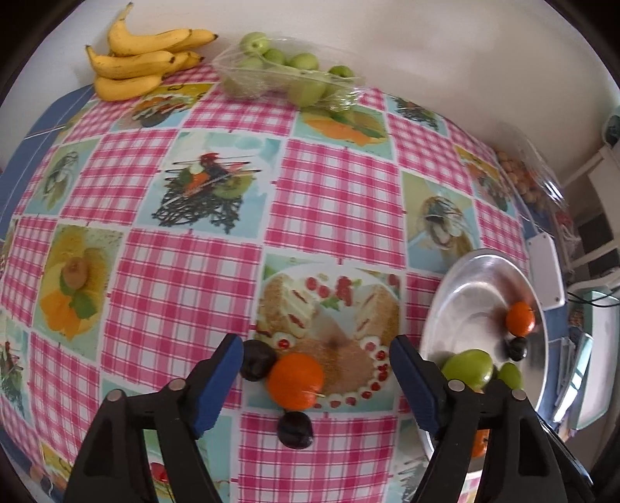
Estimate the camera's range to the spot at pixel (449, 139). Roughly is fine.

12 inches

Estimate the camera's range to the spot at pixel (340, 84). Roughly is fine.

8 inches

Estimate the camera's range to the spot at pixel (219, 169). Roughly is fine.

8 inches

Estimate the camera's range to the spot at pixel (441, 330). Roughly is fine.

8 inches

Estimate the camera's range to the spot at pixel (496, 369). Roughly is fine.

8 inches

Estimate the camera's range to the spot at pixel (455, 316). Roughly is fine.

8 inches

